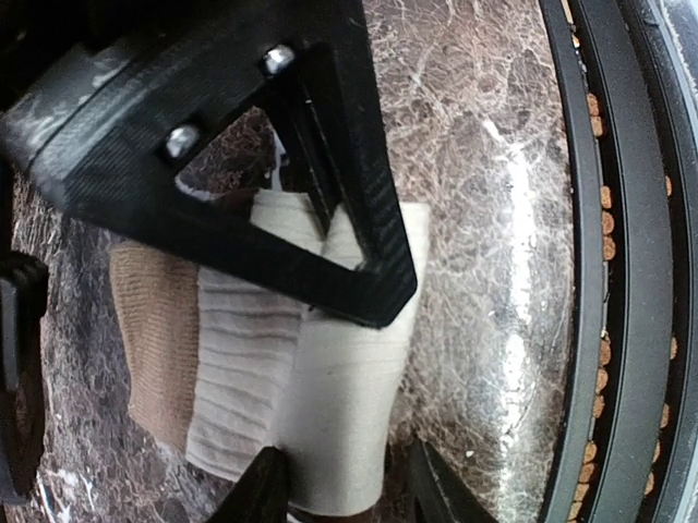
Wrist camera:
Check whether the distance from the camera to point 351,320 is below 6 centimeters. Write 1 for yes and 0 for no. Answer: 0
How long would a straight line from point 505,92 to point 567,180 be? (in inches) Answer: Around 1.4 inches.
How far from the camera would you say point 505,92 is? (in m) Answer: Estimated at 0.110 meters.
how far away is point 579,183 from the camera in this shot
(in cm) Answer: I'd estimate 10.2 centimeters.
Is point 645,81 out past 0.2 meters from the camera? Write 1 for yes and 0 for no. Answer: 0
